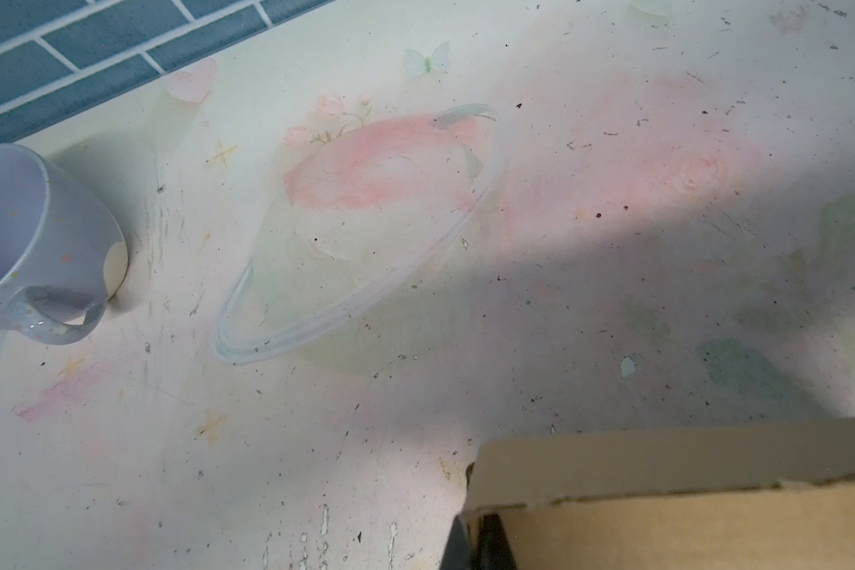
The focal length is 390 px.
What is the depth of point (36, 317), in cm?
24.1
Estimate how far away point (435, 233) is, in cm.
29.8
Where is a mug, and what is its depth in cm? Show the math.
Location: (29, 251)
Edge pixels: (29, 149), (29, 337)
Size in pixels = 337 − 149 = 188 px
Real size ≈ 12.4 cm
Distance from the camera = focal length × real size / size in pixels = 390 × 12.4 / 188 = 25.7 cm
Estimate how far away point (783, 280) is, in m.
0.253
